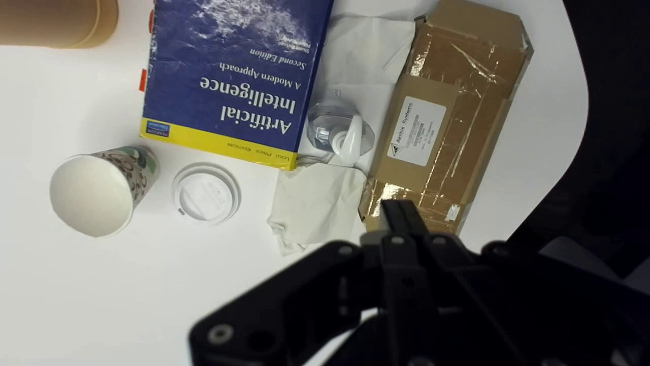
If I'm looking through this camera, how far away is the bottle near 325,125?
About 39.2 cm
How far is it from the white lid near 206,194 over to the bottle near 325,125?
About 20.7 cm
Which object lies further away from the lens, the white lid near 206,194 or the point at 305,19?
The white lid near 206,194
Is it the case that the point at 611,108 is closer to the camera than the point at 168,157? (yes/no)
No
Which object has the greater depth, the point at 14,259 or the point at 110,164?
The point at 14,259
